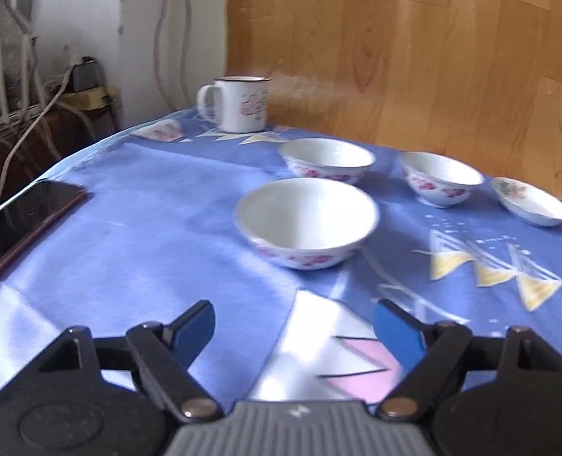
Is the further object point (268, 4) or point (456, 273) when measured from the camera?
point (268, 4)

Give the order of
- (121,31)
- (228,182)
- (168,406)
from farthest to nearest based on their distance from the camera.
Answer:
1. (121,31)
2. (228,182)
3. (168,406)

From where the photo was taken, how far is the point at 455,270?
23.6 cm

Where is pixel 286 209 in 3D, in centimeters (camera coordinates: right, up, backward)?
(0.4, 1.4, -26.1)

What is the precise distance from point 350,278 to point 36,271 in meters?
0.232

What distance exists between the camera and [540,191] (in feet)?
1.199

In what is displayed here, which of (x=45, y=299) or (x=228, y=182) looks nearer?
(x=45, y=299)

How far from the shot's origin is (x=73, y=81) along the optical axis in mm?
524

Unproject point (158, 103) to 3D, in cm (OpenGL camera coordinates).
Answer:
(-27.6, 27.5, -68.7)

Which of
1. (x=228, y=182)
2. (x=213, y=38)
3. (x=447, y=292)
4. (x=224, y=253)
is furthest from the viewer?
(x=213, y=38)

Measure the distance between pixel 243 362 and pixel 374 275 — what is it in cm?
10.9

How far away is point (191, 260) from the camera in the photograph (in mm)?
238

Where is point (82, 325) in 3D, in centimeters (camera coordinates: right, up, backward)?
(-12.3, -5.9, -17.7)

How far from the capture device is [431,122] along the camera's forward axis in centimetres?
53.3

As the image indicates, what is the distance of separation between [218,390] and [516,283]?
0.238m

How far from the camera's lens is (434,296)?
0.703 feet

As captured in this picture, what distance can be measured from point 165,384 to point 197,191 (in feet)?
0.905

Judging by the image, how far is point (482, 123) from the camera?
49.5 cm

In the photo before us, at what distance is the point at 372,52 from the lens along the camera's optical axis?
1.714 ft

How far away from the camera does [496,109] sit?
0.474 m

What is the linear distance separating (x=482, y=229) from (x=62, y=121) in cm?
67.5

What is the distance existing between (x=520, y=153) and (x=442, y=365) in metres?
0.585

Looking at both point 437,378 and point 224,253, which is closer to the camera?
point 437,378
